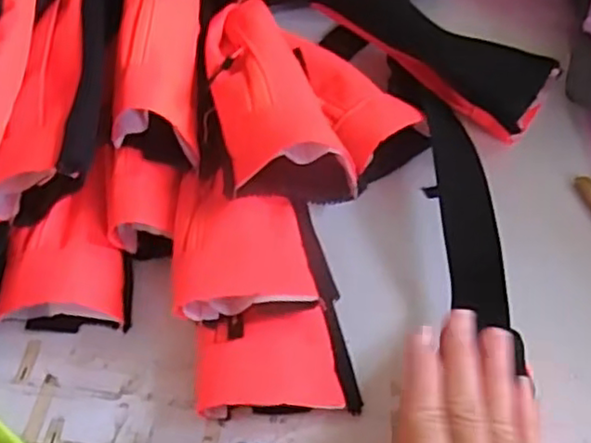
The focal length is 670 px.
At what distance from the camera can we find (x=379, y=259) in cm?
51.4

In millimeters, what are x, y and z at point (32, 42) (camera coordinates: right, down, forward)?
(-184, -126, 466)

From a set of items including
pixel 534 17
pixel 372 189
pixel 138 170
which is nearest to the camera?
pixel 138 170

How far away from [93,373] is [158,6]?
271mm

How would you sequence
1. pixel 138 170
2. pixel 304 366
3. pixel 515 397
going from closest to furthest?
pixel 515 397
pixel 304 366
pixel 138 170

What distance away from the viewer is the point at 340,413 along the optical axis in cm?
44.3

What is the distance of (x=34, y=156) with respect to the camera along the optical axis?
0.418 m

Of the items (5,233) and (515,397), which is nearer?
(515,397)

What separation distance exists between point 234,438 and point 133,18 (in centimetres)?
30.6

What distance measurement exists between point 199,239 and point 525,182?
274mm

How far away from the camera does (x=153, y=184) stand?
489 mm

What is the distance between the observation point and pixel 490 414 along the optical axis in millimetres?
316

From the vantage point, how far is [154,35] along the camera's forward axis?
1.578 ft

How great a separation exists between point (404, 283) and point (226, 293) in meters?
0.145

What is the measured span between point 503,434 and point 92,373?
0.281 m

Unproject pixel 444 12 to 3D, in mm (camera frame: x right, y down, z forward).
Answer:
(153, -214, 683)

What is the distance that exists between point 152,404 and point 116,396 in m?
0.026

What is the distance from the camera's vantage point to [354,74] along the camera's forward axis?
553 mm

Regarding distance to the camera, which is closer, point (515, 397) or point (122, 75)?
point (515, 397)

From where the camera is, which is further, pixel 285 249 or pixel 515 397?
pixel 285 249

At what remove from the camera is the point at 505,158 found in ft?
1.822

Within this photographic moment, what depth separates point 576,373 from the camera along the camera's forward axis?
46.5 cm

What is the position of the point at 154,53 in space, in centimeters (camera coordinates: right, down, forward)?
(-10.0, -12.0, 47.5)
